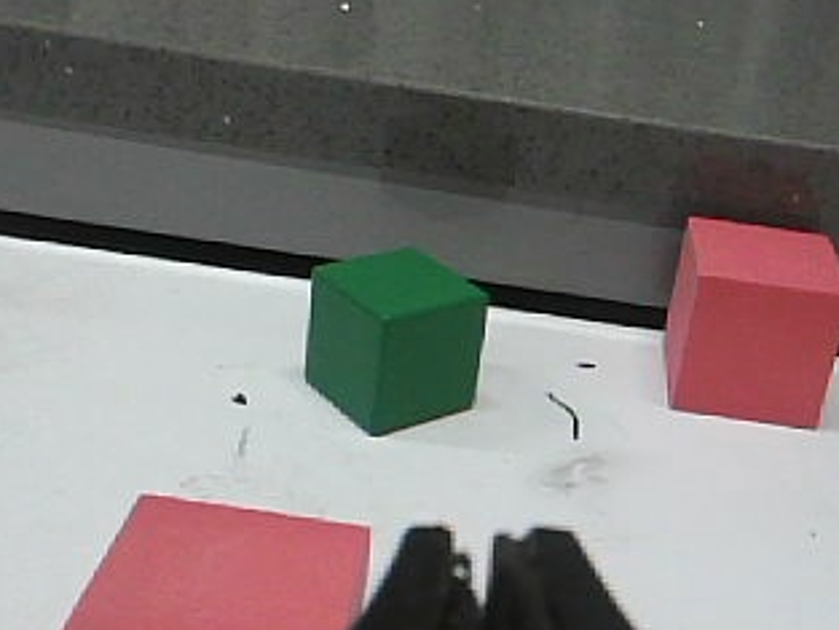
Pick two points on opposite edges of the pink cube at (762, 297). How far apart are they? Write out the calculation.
True size ≈ 7.9 cm
Edge pixels: (745, 418), (772, 229)
Apparent size = sqrt((772 - 745)^2 + (418 - 229)^2) = 191 px
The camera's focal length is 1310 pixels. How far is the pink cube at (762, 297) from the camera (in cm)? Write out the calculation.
Depth = focal length * true size / apparent size = 1310 * 7.9 / 191 = 54.2 cm
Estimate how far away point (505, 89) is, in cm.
56.1
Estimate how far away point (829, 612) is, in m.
0.423
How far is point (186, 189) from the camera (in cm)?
58.4
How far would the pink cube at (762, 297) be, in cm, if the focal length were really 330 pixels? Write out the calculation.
Depth = focal length * true size / apparent size = 330 * 7.9 / 191 = 13.6 cm
